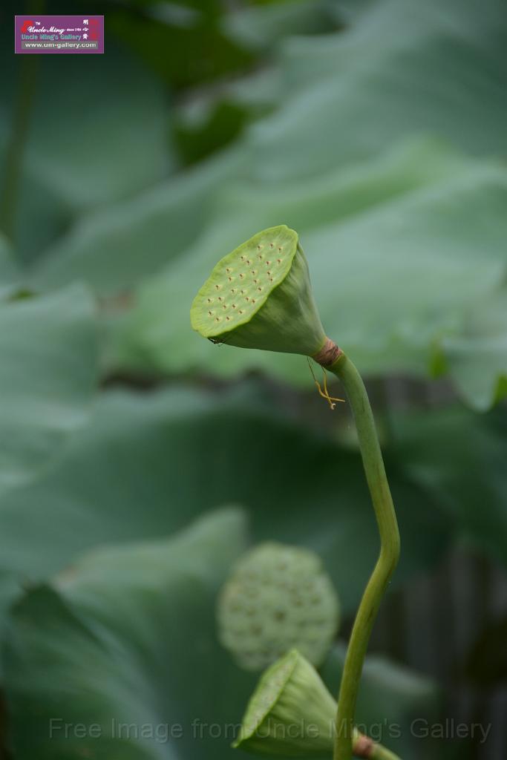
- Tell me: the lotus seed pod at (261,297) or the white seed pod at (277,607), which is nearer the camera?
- the lotus seed pod
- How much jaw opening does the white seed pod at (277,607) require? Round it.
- 4 in
